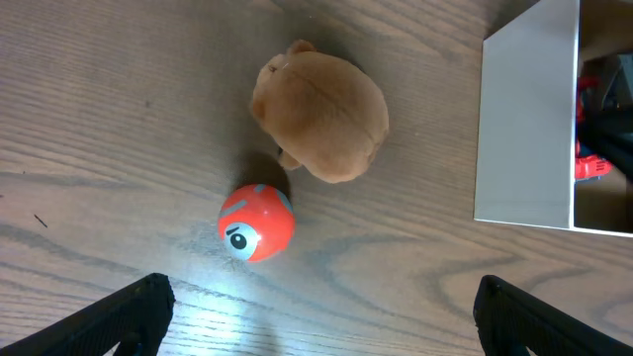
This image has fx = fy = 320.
From the gripper, is the box near (530, 194) toward the right or left edge of the image?

right

in the photo, which way should the gripper shift sideways to get out of the way of the orange ball?

right

right or left: where does the box near (530, 194) have to go to get to the eye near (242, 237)?

left

Would the fingertips overshoot the level of the brown plush toy were the gripper moved 8 cm forward along its axis?

No

Looking at the picture, would you say the box near (530, 194) is left or right of the brown plush toy?

right

On the screen, to get to the orange ball, which vertical direction does the brown plush toy need to take?

down

When the box near (530, 194) is moved to the brown plush toy, is the motion up or down in the image?

up

